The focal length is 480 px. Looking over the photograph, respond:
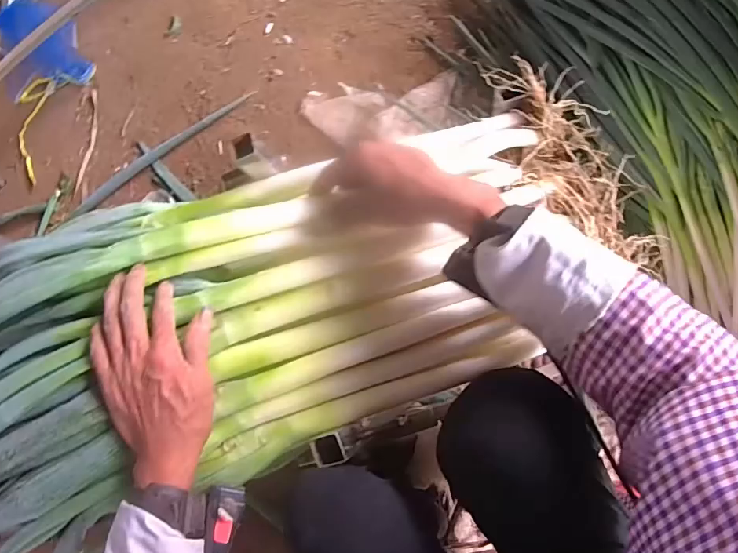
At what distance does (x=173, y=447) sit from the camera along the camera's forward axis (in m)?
0.34

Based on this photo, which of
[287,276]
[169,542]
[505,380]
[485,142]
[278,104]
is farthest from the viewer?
[278,104]

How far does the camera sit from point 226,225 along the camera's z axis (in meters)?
0.42

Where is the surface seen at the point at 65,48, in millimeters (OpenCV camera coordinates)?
(-912, -663, 1101)

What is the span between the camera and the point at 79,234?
456mm

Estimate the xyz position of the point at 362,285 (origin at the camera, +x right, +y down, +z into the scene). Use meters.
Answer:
(-0.006, 0.008, 0.429)

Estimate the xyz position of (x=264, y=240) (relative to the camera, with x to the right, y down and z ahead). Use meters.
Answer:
(-0.095, -0.032, 0.432)

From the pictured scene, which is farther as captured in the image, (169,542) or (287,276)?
(287,276)

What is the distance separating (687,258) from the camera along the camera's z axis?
0.65 metres

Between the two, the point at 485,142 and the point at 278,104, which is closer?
the point at 485,142

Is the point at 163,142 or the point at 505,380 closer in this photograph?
the point at 505,380

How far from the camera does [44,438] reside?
35.5 centimetres

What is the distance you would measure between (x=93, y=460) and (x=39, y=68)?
1.33 metres

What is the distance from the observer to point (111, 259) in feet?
1.32

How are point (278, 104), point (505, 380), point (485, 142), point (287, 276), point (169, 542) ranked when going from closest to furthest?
point (169, 542), point (505, 380), point (287, 276), point (485, 142), point (278, 104)

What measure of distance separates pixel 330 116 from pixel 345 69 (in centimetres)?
11.8

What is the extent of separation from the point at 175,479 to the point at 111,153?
94.8 centimetres

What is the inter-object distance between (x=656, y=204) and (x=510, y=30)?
442mm

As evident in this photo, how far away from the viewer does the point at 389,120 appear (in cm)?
86.5

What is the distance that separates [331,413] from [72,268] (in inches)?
10.88

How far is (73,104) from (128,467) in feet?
3.67

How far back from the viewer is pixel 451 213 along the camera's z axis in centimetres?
35.4

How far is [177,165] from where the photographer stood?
3.176 feet
